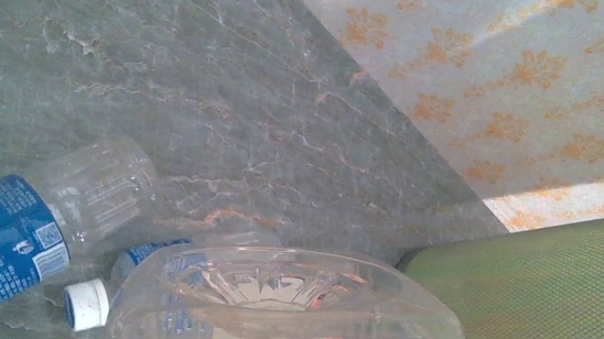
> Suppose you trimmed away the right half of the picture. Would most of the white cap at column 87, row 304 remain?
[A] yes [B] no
A
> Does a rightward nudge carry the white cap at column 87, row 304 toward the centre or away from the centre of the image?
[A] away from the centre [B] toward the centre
B
